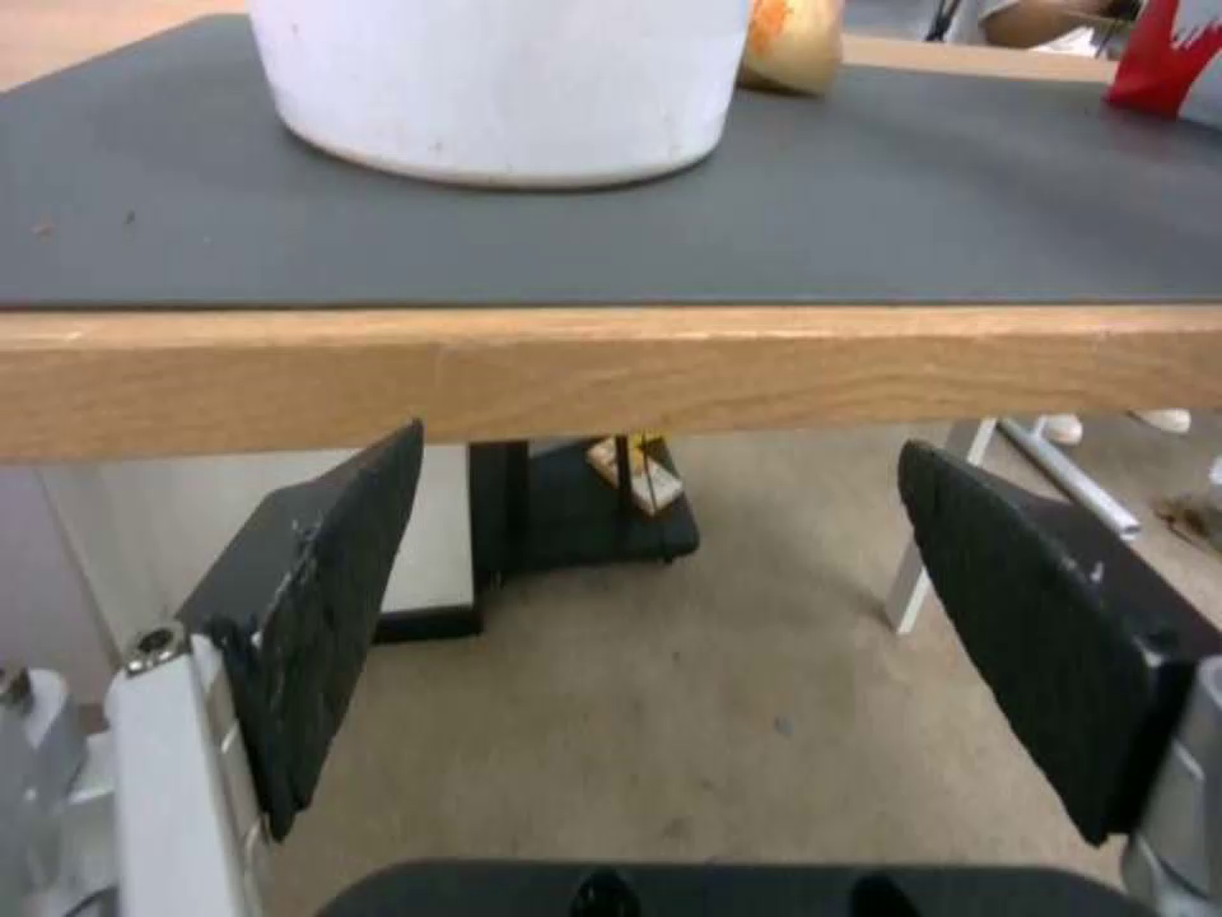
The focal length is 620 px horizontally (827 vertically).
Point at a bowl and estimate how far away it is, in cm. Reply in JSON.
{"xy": [511, 89], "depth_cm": 19.3}
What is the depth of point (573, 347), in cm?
16.2
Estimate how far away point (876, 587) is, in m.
1.26
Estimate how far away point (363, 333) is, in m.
0.15
